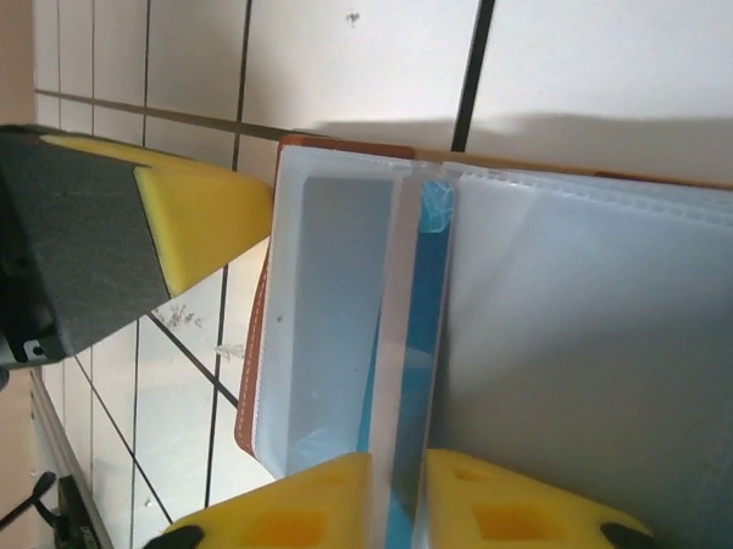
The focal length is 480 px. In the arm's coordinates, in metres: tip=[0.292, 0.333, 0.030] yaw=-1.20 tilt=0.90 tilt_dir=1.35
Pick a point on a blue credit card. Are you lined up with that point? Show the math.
Blue credit card: pixel (421, 342)
Going straight down, the gripper lands at: (403, 474)
Gap right in the picture ≈ 0.005 m
Gap up in the picture ≈ 0.026 m
Picture right, in the arm's axes = (cos(yaw), sin(yaw)) = (cos(-1.20), sin(-1.20)) = (0.362, -0.932)
Picture up, in the arm's axes = (-sin(yaw), cos(yaw)) = (0.932, 0.362)
Move = gap right × picture right + gap up × picture up = 0.005 × (0.362, -0.932) + 0.026 × (0.932, 0.362) = (0.026, 0.005) m
Goal = tip + move = (0.292, 0.333) + (0.026, 0.005) = (0.318, 0.338) m
Distance to move = √(0.026² + 0.005²) = 0.026 m
Lined up (within 0.02 m)? 0.026 ≥ 0.02, so no
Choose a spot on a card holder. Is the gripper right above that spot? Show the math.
Card holder: pixel (248, 391)
Going straight down, the gripper lands at: (403, 474)
Gap right in the picture ≈ -0.076 m
Gap up in the picture ≈ 0.005 m
Picture right, in the arm's axes = (cos(yaw), sin(yaw)) = (cos(-1.20), sin(-1.20)) = (0.362, -0.932)
Picture up, in the arm's axes = (-sin(yaw), cos(yaw)) = (0.932, 0.362)
Move = gap right × picture right + gap up × picture up = -0.076 × (0.362, -0.932) + 0.005 × (0.932, 0.362) = (-0.023, 0.073) m
Goal = tip + move = (0.292, 0.333) + (-0.023, 0.073) = (0.269, 0.406) m
Distance to move = √((-0.023)² + 0.073²) = 0.077 m
Lined up (within 0.02 m)? 0.077 ≥ 0.02, so no
